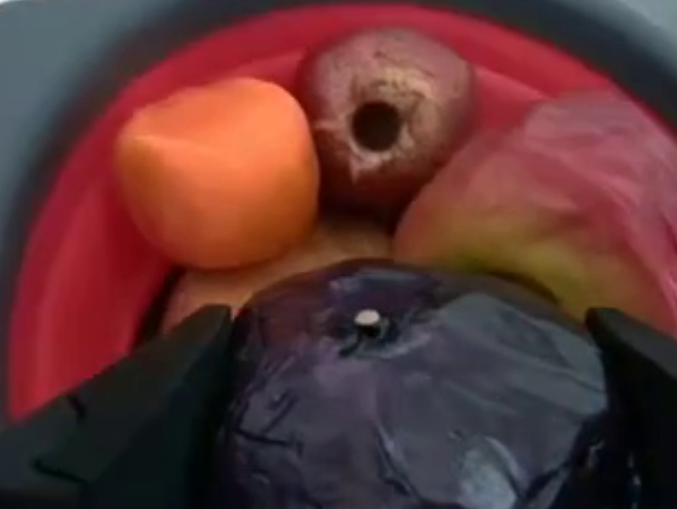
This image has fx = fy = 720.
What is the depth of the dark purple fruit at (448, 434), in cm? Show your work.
True size ≈ 4.8 cm
Edge pixels: (217, 434), (622, 434)
Size in pixels = 622 − 217 = 405 px
Distance from the camera = focal length × true size / size in pixels = 720 × 4.8 / 405 = 8.5 cm
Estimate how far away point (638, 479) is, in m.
0.089
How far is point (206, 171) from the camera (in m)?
0.132
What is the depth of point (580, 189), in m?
0.123
